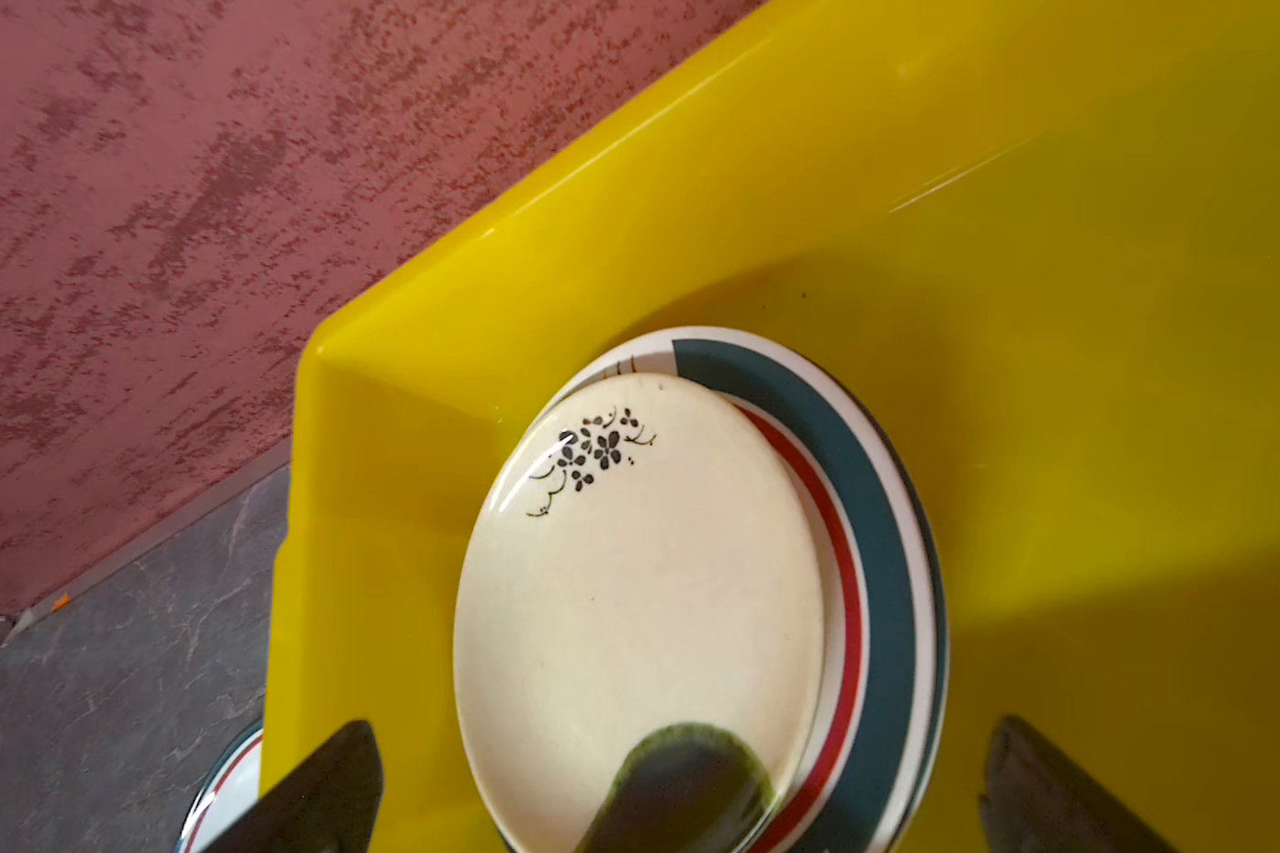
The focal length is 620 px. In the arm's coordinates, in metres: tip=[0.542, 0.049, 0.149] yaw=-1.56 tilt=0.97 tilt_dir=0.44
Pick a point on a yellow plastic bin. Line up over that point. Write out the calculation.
Yellow plastic bin: at (1120, 164)
Spot straight below the gripper: (839, 723)
Gap right in the picture ≈ 0.100 m
Gap up in the picture ≈ 0.151 m
Picture right, in the arm's axes = (cos(yaw), sin(yaw)) = (cos(-1.56), sin(-1.56)) = (0.011, -1.000)
Picture up, in the arm's axes = (-sin(yaw), cos(yaw)) = (1.000, 0.011)
Move = gap right * picture right + gap up * picture up = 0.100 * (0.011, -1.000) + 0.151 * (1.000, 0.011) = (0.152, -0.098) m
New position = tip + move = (0.542, 0.049) + (0.152, -0.098) = (0.694, -0.049) m
Distance to move = sqrt(0.152^2 + (-0.098)^2) = 0.181 m
Lined up before moving (within 0.02 m)? 0.181 >= 0.02, so no
